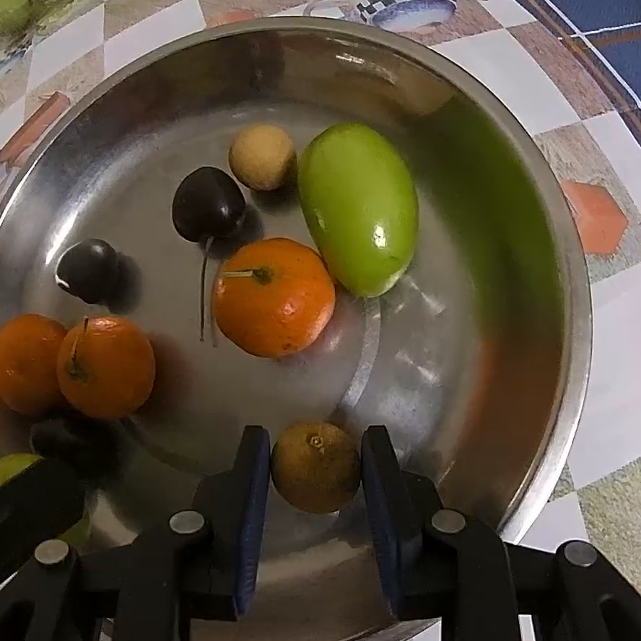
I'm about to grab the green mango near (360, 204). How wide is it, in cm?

around 3.4 cm

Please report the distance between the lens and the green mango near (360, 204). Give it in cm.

around 11.9 cm

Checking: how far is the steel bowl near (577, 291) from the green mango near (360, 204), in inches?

around 2.5 in

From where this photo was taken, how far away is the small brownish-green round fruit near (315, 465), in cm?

around 11.1 cm

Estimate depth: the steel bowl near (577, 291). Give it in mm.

around 100 mm

